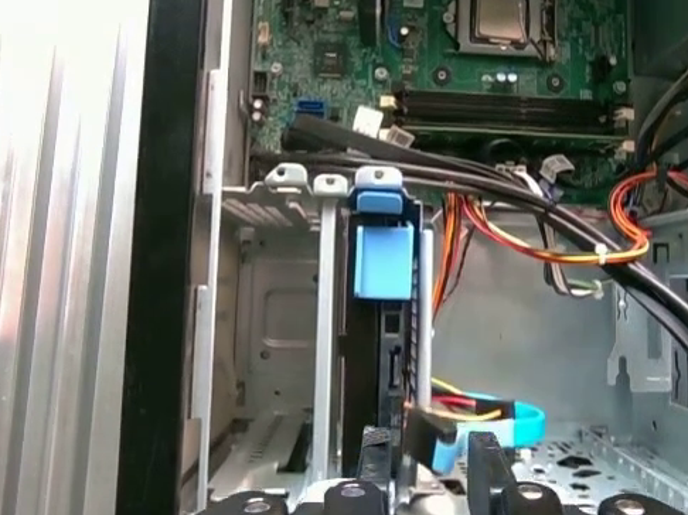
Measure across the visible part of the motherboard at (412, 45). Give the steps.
Physical size ~ 24.3 cm
Edges: (255, 45), (629, 45)
Apparent size = 629 - 255 = 374 px
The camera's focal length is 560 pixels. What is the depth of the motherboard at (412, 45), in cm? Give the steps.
Depth = focal length * physical size / apparent size = 560 * 24.3 / 374 = 36.4 cm
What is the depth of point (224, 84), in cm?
19.7
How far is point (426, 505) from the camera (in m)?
0.213
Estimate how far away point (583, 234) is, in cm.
28.5
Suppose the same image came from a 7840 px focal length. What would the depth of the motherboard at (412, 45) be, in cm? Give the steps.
Depth = focal length * physical size / apparent size = 7840 * 24.3 / 374 = 509.4 cm
